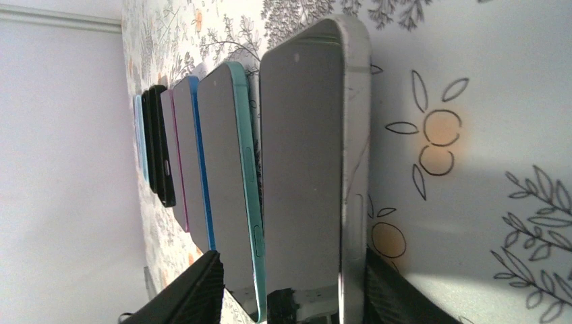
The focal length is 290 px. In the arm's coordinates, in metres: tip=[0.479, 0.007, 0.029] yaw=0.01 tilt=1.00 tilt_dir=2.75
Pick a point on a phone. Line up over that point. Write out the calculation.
Phone: at (314, 77)
Where the gripper would land: (309, 262)
Error right in the image ~ 0.009 m
Error up in the image ~ 0.060 m
Image right, in the arm's axes = (cos(yaw), sin(yaw)) = (cos(0.01), sin(0.01)) = (1.000, 0.010)
Image up, in the arm's axes = (-sin(yaw), cos(yaw)) = (-0.010, 1.000)
Move = error right * image right + error up * image up = 0.009 * (1.000, 0.010) + 0.060 * (-0.010, 1.000) = (0.008, 0.060) m
Target = tip + move = (0.479, 0.007) + (0.008, 0.060) = (0.487, 0.067) m
Length of the move = sqrt(0.008**2 + 0.060**2) = 0.061 m
Lined up before moving (within 0.02 m)? 0.061 >= 0.02, so no
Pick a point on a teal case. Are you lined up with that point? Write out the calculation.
Teal case: at (237, 70)
Where the gripper would land: (309, 262)
Error right in the image ~ -0.063 m
Error up in the image ~ 0.076 m
Image right, in the arm's axes = (cos(yaw), sin(yaw)) = (cos(0.01), sin(0.01)) = (1.000, 0.010)
Image up, in the arm's axes = (-sin(yaw), cos(yaw)) = (-0.010, 1.000)
Move = error right * image right + error up * image up = -0.063 * (1.000, 0.010) + 0.076 * (-0.010, 1.000) = (-0.064, 0.075) m
Target = tip + move = (0.479, 0.007) + (-0.064, 0.075) = (0.415, 0.082) m
Length of the move = sqrt((-0.064)**2 + 0.075**2) = 0.099 m
Lined up (within 0.02 m)? 0.099 >= 0.02, so no
